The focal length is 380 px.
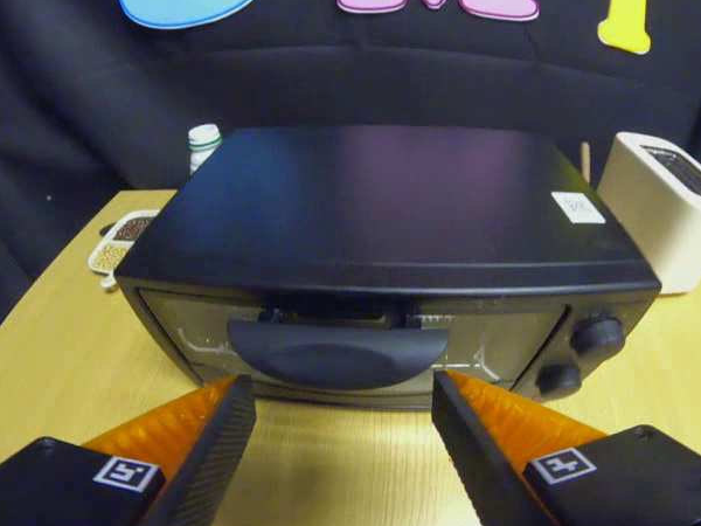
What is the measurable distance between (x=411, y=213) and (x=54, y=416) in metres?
0.412

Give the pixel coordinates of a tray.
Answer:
(120, 243)

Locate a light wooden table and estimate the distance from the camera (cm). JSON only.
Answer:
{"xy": [80, 374], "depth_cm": 32.4}

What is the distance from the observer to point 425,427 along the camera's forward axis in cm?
28.9

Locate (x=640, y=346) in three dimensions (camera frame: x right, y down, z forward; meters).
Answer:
(0.310, 0.113, 0.317)

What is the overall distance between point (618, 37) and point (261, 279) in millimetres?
885

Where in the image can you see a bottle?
[205,144]

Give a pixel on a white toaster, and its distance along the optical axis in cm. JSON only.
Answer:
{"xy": [668, 210], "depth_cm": 33.9}

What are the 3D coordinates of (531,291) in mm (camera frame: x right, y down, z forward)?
(90, 18, 177)

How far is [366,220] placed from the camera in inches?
8.73

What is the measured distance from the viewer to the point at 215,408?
122 mm

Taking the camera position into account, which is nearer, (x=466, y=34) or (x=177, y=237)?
(x=177, y=237)

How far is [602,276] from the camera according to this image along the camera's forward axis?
0.586ft

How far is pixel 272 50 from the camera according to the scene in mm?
588

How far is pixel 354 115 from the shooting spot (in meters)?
0.686

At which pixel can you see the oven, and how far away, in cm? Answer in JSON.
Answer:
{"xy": [393, 257], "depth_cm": 19.8}

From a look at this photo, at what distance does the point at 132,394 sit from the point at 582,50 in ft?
3.167

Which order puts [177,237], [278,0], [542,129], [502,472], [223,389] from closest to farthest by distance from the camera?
[502,472] < [223,389] < [177,237] < [278,0] < [542,129]

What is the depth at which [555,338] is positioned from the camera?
202 mm

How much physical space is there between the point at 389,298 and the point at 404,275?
0.052 feet

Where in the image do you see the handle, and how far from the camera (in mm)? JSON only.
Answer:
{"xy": [337, 353], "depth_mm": 181}

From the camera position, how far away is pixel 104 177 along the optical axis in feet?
2.457
